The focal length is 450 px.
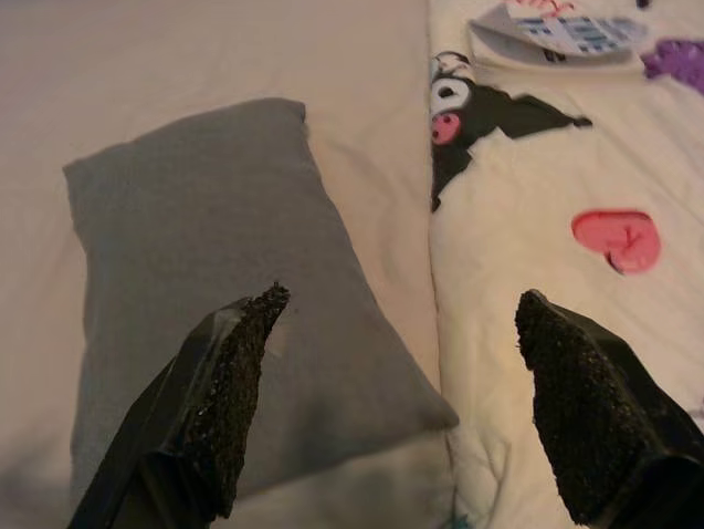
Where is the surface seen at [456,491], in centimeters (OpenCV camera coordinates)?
(8.1, 17.5, 34.6)

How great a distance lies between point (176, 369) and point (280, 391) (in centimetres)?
24.4

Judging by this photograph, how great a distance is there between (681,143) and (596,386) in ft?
1.566

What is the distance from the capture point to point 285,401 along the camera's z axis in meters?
0.309

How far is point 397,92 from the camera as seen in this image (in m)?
0.576

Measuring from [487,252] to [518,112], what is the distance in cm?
18.2

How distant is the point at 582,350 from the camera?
85 millimetres

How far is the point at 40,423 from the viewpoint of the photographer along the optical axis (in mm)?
393

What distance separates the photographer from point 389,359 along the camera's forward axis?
0.319m

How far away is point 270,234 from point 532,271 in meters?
0.226

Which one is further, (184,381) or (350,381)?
(350,381)

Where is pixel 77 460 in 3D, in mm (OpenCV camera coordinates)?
(-199, 143, 327)

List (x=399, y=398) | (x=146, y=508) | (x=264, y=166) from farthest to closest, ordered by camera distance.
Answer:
(x=264, y=166) → (x=399, y=398) → (x=146, y=508)

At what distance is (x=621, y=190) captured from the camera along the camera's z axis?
0.411 meters

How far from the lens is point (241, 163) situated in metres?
0.427

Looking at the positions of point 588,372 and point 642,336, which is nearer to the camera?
point 588,372

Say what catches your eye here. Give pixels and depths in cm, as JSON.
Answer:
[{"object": "white barcode label", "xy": [563, 32], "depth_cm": 55.1}]

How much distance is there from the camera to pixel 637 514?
70 mm
